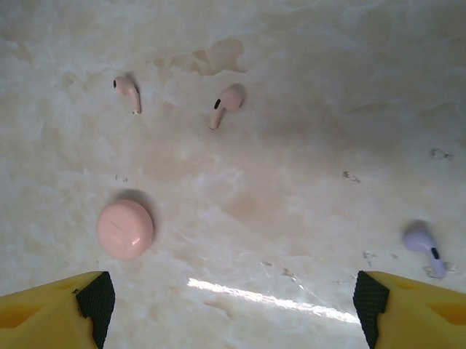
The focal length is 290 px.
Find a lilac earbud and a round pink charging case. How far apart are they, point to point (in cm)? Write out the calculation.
Lilac earbud: pixel (424, 243), depth: about 17.1 cm
Round pink charging case: pixel (125, 229), depth: about 22.5 cm
Gap in the image plane: about 20.0 cm
Depth gap = 22.5 - 17.1 = 5.4 cm
Total distance = sqrt(gap in the image plane^2 + depth gap^2) = sqrt(20.0^2 + 5.4^2) = 20.7 cm
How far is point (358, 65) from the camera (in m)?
0.188
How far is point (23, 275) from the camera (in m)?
0.287
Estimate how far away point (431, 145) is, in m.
0.177
